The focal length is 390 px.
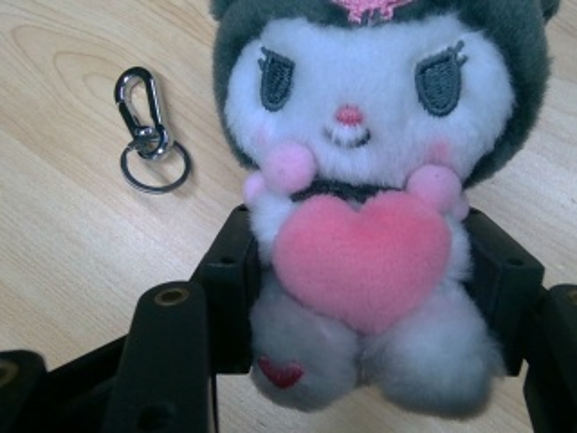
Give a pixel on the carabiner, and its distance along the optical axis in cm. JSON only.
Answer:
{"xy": [146, 130], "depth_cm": 18.6}

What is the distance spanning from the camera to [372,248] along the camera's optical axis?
2.83 inches

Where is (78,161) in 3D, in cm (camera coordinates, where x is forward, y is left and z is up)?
(20.2, 10.3, 2.7)

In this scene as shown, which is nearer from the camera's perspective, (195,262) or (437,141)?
(437,141)

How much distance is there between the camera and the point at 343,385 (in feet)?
0.249

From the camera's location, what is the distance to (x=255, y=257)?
0.085 meters

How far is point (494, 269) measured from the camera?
73mm

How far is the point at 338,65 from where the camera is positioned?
0.072 m

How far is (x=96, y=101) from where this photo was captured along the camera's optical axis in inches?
7.99

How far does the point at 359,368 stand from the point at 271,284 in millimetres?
25

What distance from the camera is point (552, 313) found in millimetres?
63

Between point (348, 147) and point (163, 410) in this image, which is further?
point (348, 147)

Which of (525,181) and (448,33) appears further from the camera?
(525,181)

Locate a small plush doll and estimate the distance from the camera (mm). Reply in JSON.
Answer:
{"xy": [365, 197], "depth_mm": 79}

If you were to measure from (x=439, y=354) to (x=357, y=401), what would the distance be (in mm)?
110

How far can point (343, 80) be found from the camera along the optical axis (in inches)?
2.84

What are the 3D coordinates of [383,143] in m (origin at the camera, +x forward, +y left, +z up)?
(0.075, -0.018, 0.014)

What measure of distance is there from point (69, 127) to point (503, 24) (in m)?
0.202

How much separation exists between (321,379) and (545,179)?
0.138 m
